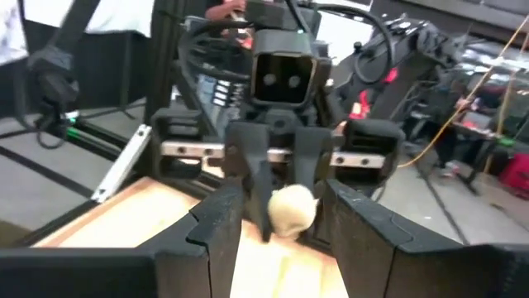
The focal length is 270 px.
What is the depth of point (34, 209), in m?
1.42
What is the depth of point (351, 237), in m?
0.08
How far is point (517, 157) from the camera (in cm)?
347.1
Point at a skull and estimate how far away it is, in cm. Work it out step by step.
Pixel: (291, 208)
Endpoints: (272, 226), (310, 191)
Span in pixels = √((310 - 272)² + (226 - 191)²) = 52 px
Real span ≈ 2.6 cm
Distance = focal length · real span / span in pixels = 270 · 2.6 / 52 = 13.5 cm
